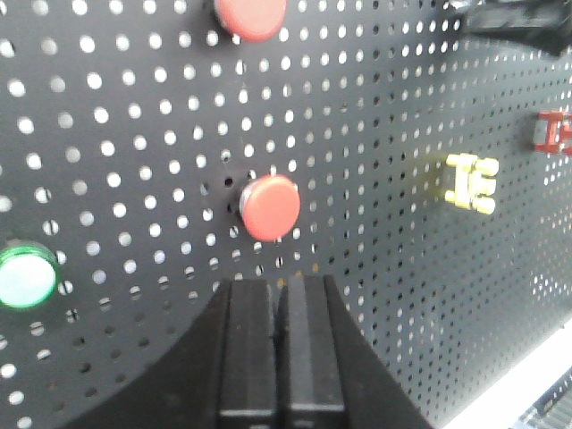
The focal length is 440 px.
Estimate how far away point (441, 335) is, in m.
0.437
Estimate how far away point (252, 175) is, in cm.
26.5
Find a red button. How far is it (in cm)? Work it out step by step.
Pixel: (271, 198)
Edge pixels: (258, 179), (283, 235)
Size in the image = √((283 − 258)² + (235 − 179)²) = 61 px
True size ≈ 3.7 cm
Depth = focal length × true size ÷ size in the image = 440 × 3.7 ÷ 61 = 26.7 cm
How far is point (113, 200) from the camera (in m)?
0.220
